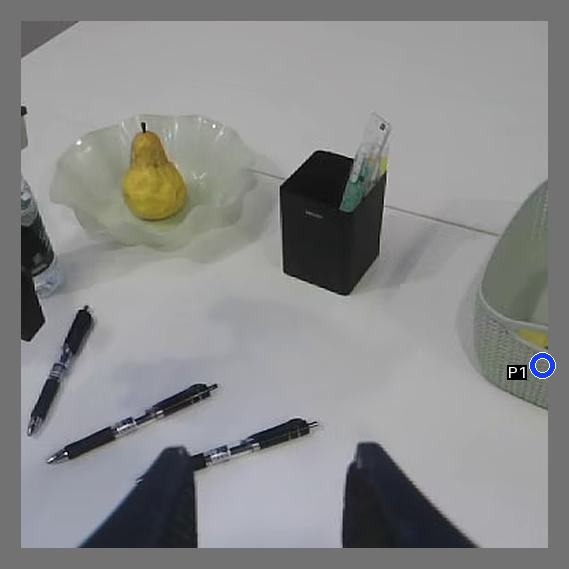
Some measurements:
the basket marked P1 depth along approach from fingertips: 0.333 m.
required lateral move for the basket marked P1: Right.
